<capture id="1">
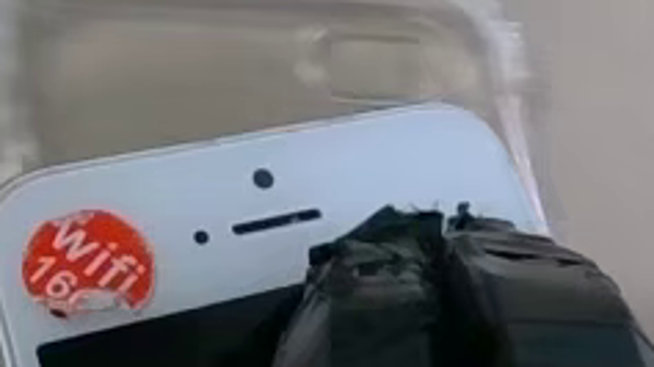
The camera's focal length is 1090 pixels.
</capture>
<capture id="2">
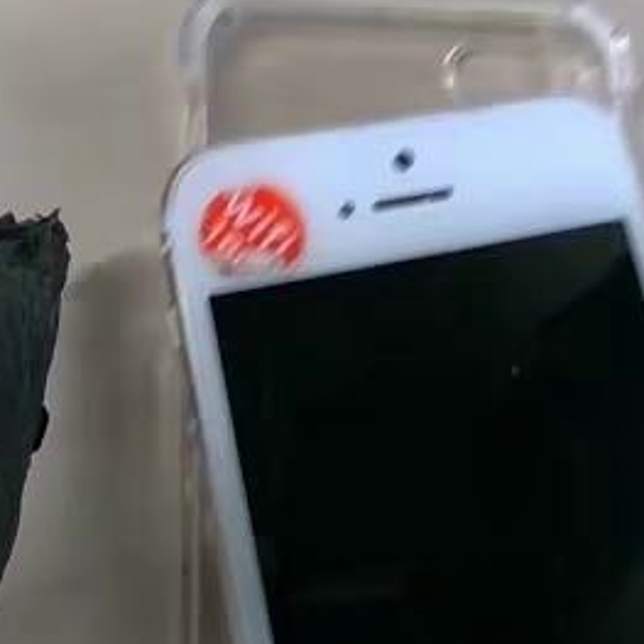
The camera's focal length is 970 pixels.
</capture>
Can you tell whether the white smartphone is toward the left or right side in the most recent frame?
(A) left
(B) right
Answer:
B
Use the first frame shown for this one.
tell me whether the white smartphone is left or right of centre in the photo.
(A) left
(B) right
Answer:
A
